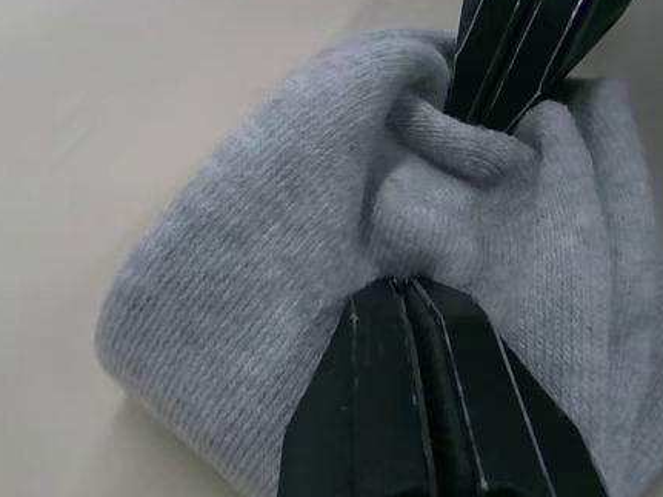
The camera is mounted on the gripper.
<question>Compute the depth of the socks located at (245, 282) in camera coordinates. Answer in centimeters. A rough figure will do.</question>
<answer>Around 9 cm</answer>
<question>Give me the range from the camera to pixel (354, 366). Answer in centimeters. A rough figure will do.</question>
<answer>Around 7 cm</answer>
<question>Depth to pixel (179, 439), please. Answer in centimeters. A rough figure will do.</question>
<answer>Around 9 cm</answer>
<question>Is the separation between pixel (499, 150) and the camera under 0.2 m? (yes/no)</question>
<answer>Yes</answer>
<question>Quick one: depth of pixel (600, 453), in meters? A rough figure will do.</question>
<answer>Around 0.09 m</answer>
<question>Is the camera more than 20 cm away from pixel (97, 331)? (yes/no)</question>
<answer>No</answer>
